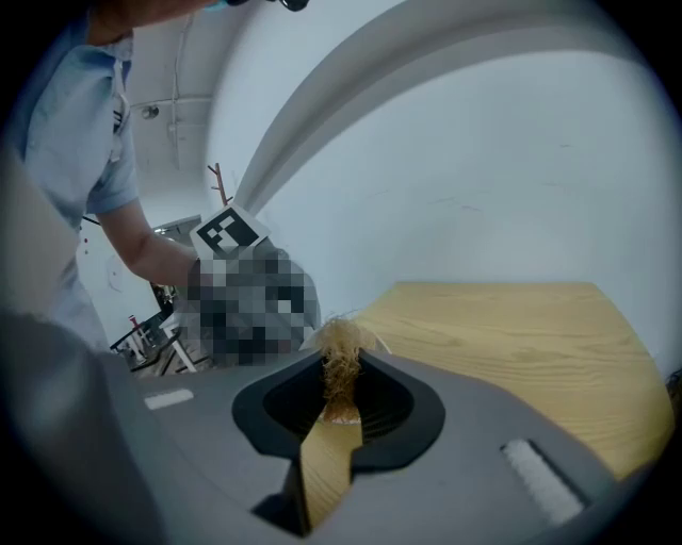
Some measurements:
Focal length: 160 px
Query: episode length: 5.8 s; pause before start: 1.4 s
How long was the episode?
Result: 5.8 s
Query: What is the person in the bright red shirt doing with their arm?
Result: The shirt is light blue, not red; the arm is reaching down.
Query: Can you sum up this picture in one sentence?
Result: A fisheye view past a grey and black gripper shows a tan, fibrous item by a wood-grain surface, with a person in a light blue top at the left and a pale wall behind.
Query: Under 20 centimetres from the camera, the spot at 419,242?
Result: No.
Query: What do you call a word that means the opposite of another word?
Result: An antonym
